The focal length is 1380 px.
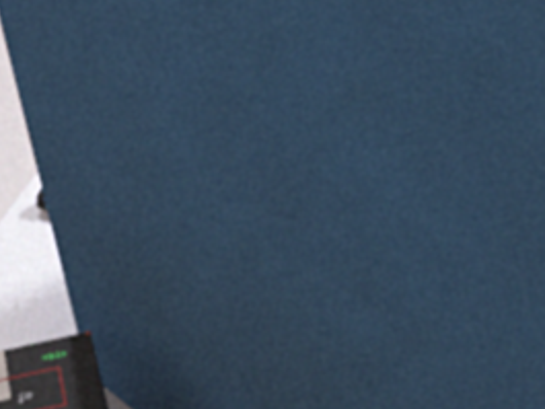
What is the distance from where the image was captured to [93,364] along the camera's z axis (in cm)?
56.0

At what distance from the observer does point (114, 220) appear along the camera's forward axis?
531 mm

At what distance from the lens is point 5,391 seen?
0.553 meters

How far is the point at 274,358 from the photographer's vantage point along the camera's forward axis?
49.9cm
